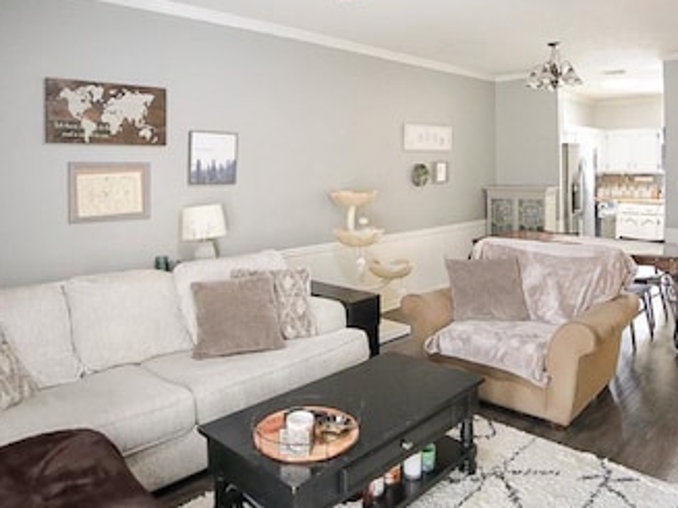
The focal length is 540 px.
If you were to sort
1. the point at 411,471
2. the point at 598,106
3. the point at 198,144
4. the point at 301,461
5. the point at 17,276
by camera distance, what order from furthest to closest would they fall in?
the point at 598,106
the point at 198,144
the point at 17,276
the point at 411,471
the point at 301,461

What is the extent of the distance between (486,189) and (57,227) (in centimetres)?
518

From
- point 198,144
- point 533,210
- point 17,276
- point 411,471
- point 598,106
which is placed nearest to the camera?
point 411,471

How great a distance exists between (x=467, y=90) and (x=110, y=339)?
201 inches

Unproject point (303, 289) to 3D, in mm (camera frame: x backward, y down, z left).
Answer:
(-3639, 206, 226)

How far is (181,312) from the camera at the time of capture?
11.1ft

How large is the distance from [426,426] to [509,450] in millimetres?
751

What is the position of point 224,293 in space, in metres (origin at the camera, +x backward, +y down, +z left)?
(-3.32, 0.21, 0.67)

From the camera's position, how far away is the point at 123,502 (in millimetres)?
1843

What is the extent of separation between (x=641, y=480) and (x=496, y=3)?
3048mm

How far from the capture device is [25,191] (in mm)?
3299

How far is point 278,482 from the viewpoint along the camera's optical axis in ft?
6.37

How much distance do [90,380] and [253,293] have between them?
0.97 metres

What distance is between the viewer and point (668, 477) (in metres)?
2.69

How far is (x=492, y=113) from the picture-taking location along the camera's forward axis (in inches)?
276

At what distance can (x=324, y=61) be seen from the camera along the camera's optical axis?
4.80m

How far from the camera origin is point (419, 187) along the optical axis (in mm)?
5994

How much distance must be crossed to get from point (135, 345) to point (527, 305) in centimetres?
246

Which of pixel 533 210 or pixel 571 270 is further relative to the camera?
pixel 533 210

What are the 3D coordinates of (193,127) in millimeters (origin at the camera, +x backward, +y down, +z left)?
(-3977, -958, 1072)

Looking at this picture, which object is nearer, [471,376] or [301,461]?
[301,461]

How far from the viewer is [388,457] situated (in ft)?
7.36
